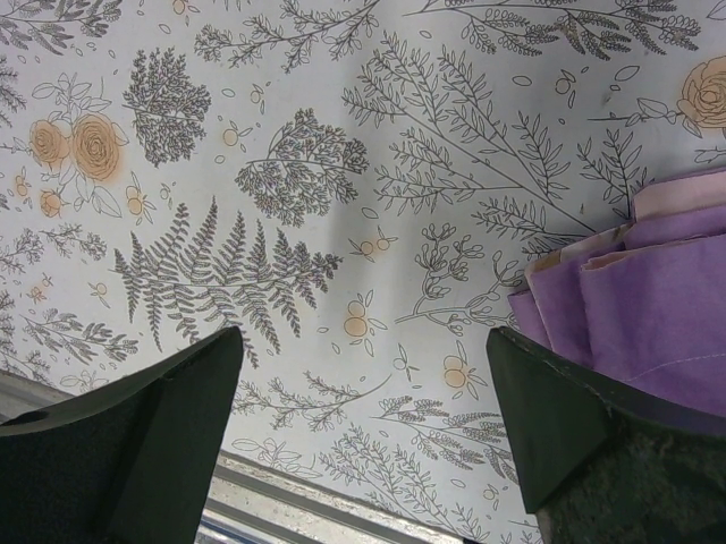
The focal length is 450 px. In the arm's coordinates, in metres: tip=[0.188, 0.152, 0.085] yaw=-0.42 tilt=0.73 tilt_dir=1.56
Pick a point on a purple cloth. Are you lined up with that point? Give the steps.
Purple cloth: pixel (523, 305)
Spot straight below the gripper: (419, 282)
Error right in the picture ≈ 0.049 m
Error up in the picture ≈ -0.005 m
Picture right, in the arm's axes = (cos(yaw), sin(yaw)) = (cos(-0.42), sin(-0.42)) = (0.913, -0.408)
Picture up, in the arm's axes = (-sin(yaw), cos(yaw)) = (0.408, 0.913)
Move = error right × picture right + error up × picture up = 0.049 × (0.913, -0.408) + (-0.005) × (0.408, 0.913) = (0.043, -0.025) m
New position = tip + move = (0.188, 0.152) + (0.043, -0.025) = (0.231, 0.127) m
Distance to move = √(0.043² + (-0.025)²) = 0.050 m
Lined up (within 0.02 m)? 0.050 ≥ 0.02, so no
